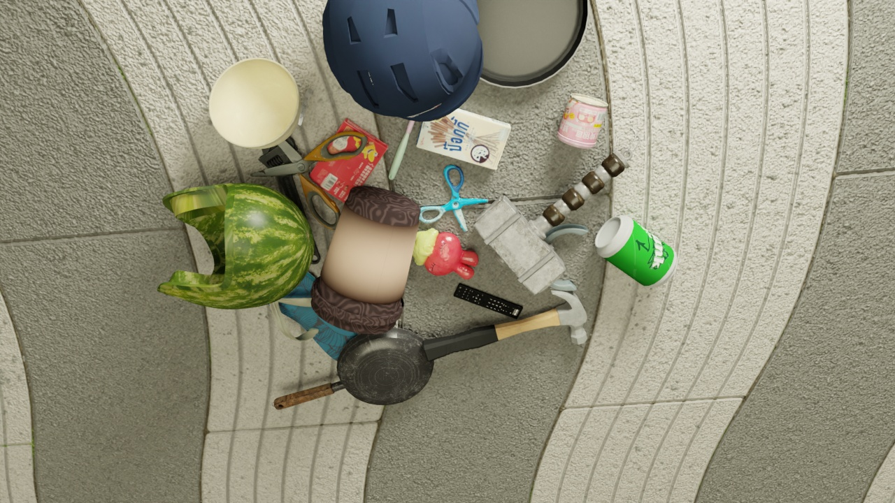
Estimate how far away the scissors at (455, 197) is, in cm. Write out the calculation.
Edge pixels: (459, 167), (424, 223)
Real size parallel to the image plane: about 12.2 cm
Size in pixels = sqrt((459 - 424)^2 + (223 - 167)^2) = 66 px
Focal length: about 640 px
Distance = focal length * real size / size in pixels = 640 * 12.2 / 66 = 118.3 cm
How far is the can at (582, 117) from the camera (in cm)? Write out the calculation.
Edge pixels: (590, 96), (573, 146)
Real size parallel to the image plane: about 9.0 cm
Size in pixels = sqrt((590 - 573)^2 + (146 - 96)^2) = 53 px
Distance = focal length * real size / size in pixels = 640 * 9.0 / 53 = 108.7 cm
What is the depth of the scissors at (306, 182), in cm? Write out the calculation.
Edge pixels: (255, 173), (334, 229)
Real size parallel to the image plane: about 17.1 cm
Size in pixels = sqrt((334 - 255)^2 + (229 - 173)^2) = 97 px
Distance = focal length * real size / size in pixels = 640 * 17.1 / 97 = 112.8 cm
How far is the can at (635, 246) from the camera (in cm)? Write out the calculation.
Edge pixels: (601, 227), (670, 276)
Real size parallel to the image plane: about 15.6 cm
Size in pixels = sqrt((670 - 601)^2 + (276 - 227)^2) = 85 px
Distance = focal length * real size / size in pixels = 640 * 15.6 / 85 = 117.5 cm
